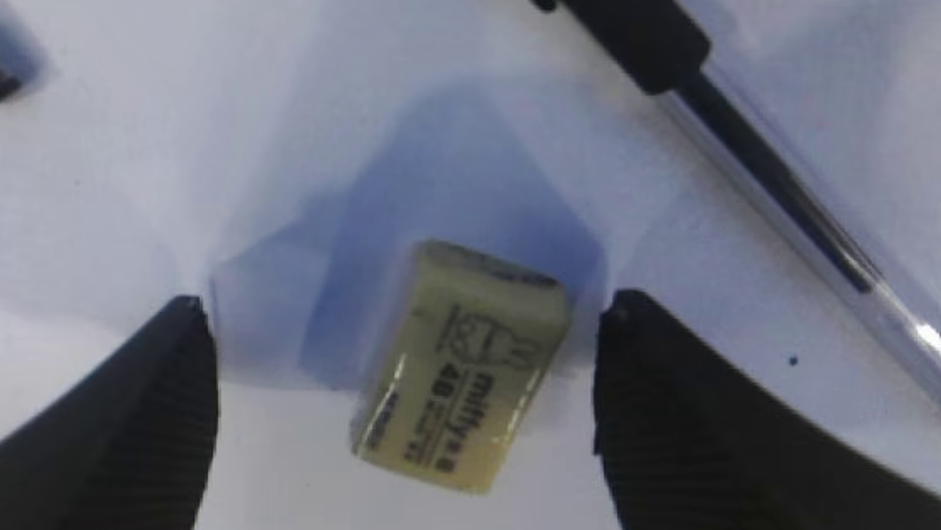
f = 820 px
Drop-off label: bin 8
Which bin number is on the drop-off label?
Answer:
The label says bin 8.
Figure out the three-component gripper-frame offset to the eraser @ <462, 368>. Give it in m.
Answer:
Right: 0.008 m, then down: 0.002 m, then back: 0.009 m
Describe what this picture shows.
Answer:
A small yellowish-green eraser printed with the word miffy lies on a white surface between two black gripper fingers, with a clear pen with a black cap or grip at the upper right.
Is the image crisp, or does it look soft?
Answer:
It looks soft and a little blurry.
